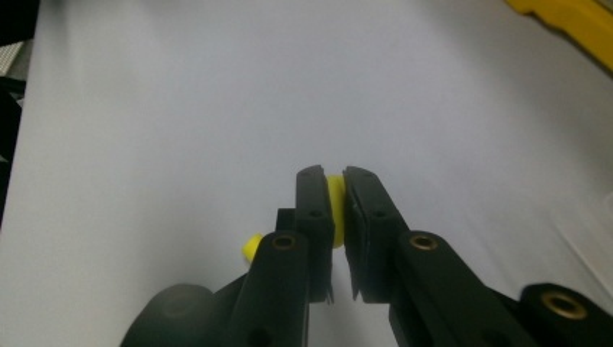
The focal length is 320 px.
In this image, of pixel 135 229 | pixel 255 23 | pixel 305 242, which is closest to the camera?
pixel 305 242

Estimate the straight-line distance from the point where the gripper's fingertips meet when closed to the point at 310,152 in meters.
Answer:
0.073

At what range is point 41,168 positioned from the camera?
19.8 centimetres

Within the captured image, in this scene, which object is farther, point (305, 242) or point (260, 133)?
point (260, 133)

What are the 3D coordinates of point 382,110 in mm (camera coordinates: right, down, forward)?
(46, -38, 191)

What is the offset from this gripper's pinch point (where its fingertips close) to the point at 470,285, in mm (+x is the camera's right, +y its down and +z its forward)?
(21, 14, -56)

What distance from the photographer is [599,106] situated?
174mm

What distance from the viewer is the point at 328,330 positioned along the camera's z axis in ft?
0.453

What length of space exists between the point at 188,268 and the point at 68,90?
0.174m

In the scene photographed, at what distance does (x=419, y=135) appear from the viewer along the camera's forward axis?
180 millimetres

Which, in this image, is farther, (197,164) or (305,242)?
(197,164)

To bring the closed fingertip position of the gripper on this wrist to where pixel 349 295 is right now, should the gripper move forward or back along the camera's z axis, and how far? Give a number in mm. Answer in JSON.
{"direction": "forward", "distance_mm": 31}

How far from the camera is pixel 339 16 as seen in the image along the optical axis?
0.237 m

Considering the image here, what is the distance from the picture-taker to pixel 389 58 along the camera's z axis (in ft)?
0.691

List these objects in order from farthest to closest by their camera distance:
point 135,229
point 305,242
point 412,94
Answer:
1. point 412,94
2. point 135,229
3. point 305,242

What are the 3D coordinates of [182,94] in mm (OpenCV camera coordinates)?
(-85, -54, 216)

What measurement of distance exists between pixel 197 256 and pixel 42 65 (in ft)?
0.710

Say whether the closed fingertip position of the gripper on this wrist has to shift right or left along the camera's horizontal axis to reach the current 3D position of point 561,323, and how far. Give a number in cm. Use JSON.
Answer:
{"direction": "right", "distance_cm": 3.2}

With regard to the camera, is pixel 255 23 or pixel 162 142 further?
pixel 255 23

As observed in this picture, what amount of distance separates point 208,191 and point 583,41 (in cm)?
23.7

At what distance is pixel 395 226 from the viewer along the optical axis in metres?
0.075

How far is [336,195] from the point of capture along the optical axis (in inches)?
3.75

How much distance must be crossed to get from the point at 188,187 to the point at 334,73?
0.118 m

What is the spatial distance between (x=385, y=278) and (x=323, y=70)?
0.166m

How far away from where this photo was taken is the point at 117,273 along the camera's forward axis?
0.160 meters

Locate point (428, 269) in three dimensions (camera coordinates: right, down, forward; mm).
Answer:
(24, 19, 61)

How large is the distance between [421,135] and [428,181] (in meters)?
0.030
